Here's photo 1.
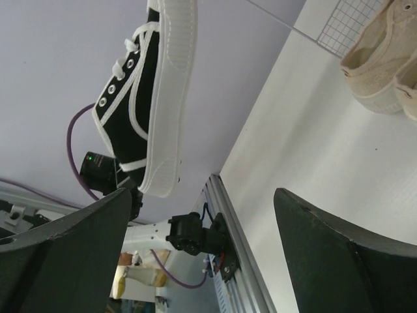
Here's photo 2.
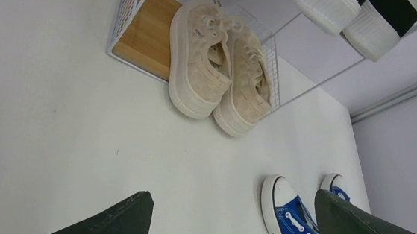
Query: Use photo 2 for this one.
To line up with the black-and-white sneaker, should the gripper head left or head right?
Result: right
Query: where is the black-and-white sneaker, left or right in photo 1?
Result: left
